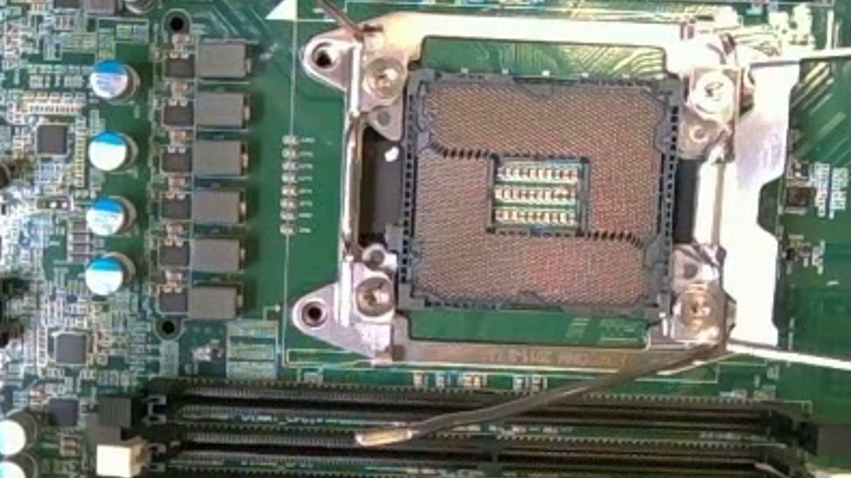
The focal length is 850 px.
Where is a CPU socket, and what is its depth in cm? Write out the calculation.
Pixel: (578, 194)
Edges: (344, 185), (757, 201)
Size in the image = √((757 − 344)² + (201 − 185)²) = 413 px
Actual size ≈ 8.6 cm
Depth = focal length × actual size / size in the image = 850 × 8.6 / 413 = 17.7 cm
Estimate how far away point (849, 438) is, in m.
0.171
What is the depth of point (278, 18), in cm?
18.3
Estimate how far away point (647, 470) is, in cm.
18.7
